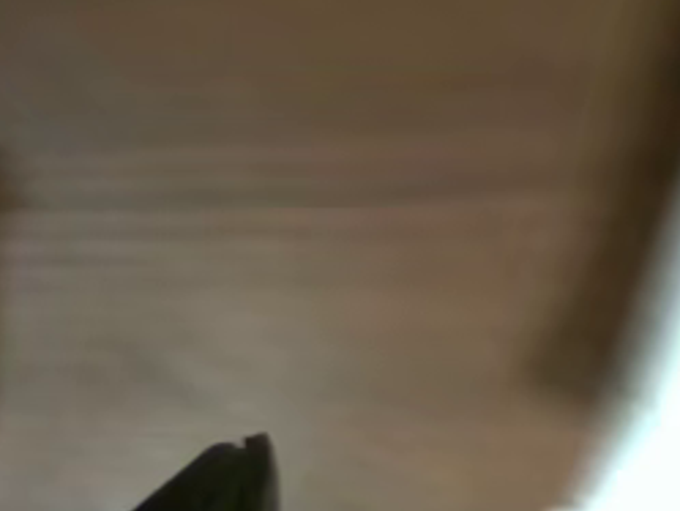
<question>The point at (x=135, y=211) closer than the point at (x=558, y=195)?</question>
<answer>no</answer>
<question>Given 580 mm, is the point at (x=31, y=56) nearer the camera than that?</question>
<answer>yes</answer>
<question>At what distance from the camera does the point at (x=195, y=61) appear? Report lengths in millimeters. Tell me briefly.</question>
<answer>About 243 mm.</answer>
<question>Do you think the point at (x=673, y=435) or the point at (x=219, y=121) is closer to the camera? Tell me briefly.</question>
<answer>The point at (x=673, y=435) is nearer.</answer>
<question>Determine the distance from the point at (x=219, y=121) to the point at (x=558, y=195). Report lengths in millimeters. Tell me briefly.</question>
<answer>Straight line: 95 mm.</answer>
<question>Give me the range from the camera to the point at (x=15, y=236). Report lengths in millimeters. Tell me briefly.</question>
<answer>The point at (x=15, y=236) sits about 304 mm away.</answer>
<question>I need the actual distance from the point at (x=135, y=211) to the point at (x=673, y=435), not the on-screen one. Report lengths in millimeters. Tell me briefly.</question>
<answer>Just about 167 mm.</answer>
